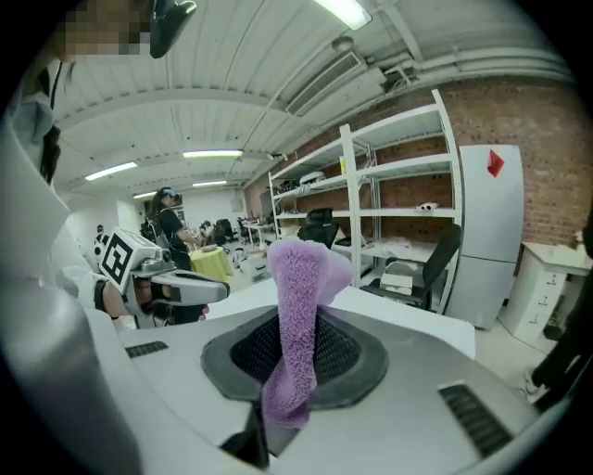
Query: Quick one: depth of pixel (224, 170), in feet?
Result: Approximately 14.2 feet.
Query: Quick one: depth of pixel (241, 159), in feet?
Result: Approximately 11.0 feet.
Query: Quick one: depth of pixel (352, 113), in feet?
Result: Approximately 5.4 feet.
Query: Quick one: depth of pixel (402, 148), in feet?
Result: Approximately 4.4 feet.
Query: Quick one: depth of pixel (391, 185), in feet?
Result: Approximately 5.2 feet.
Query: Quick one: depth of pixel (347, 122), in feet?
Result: Approximately 6.0 feet.
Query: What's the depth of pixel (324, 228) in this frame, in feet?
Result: Approximately 4.5 feet.
